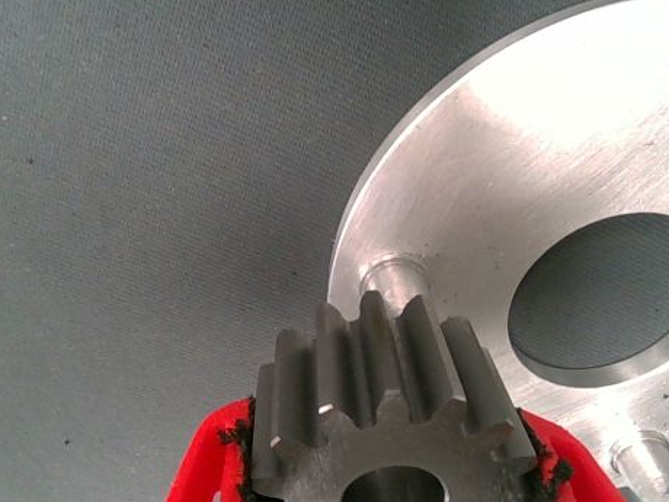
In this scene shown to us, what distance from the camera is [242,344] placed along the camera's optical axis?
0.469ft

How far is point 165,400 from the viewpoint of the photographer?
15.1cm

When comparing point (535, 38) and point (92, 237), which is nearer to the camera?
point (535, 38)

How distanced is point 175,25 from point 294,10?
22 mm

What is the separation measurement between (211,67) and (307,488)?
7.9 cm

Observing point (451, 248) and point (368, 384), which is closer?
point (368, 384)

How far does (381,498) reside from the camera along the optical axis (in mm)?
84

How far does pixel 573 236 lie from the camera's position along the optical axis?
13.1cm

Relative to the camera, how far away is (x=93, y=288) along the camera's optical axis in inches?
5.27

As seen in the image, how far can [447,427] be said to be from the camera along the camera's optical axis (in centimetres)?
7.1

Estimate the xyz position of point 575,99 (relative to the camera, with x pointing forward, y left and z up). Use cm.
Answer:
(11.1, -4.6, 2.9)

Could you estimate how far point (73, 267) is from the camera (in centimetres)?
13.1

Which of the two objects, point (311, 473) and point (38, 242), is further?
point (38, 242)

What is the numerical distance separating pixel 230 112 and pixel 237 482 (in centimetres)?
7.2

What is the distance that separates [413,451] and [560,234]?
0.071 meters

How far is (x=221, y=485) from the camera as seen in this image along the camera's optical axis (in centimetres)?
7.4

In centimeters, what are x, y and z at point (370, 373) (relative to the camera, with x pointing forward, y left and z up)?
(7.5, -0.5, -1.6)

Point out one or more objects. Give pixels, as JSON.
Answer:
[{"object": "carrier pin", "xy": [387, 281]}]
